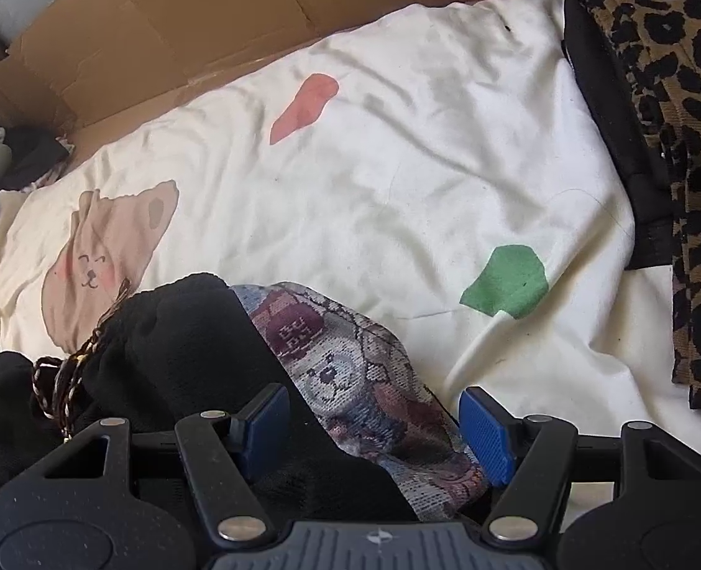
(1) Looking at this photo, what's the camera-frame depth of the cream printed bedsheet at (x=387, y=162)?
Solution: The depth is 28.6 cm.
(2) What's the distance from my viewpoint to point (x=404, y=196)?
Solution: Depth: 26.8 cm.
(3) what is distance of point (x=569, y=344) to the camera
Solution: It's about 18.3 cm away.
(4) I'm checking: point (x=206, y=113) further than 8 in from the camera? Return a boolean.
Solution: True
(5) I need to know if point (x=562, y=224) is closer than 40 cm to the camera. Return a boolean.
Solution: True
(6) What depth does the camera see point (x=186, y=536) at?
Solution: Point (x=186, y=536) sits about 5.2 cm away.
